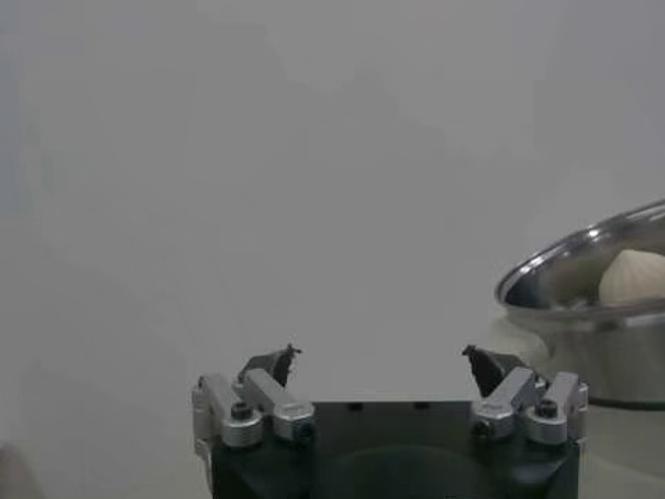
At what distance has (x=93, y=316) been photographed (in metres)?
0.680

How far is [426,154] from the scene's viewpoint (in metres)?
0.634

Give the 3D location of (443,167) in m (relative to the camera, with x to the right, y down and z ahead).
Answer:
(0.155, -0.114, 0.635)

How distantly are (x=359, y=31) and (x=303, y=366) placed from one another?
47.4cm

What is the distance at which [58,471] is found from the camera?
707 mm

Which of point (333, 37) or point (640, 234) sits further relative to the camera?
point (333, 37)

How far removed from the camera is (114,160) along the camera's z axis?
65.7 centimetres

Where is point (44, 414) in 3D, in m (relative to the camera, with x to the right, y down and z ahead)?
(-0.426, 0.243, 0.698)

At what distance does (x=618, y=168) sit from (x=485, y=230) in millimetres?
210

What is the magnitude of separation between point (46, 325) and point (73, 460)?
0.679 feet

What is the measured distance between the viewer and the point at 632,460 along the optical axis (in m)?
0.278

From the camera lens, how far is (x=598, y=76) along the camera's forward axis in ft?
2.040

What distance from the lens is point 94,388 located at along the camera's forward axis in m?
0.691

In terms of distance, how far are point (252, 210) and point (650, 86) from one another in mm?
590

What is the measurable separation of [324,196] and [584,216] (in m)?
0.372

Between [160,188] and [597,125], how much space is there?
621 mm

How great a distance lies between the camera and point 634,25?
2.036 feet

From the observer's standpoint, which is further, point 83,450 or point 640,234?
point 83,450

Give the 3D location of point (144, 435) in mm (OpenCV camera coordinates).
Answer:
(-278, 275, 695)

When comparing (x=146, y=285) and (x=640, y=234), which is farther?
(x=146, y=285)

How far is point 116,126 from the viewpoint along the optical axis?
652mm
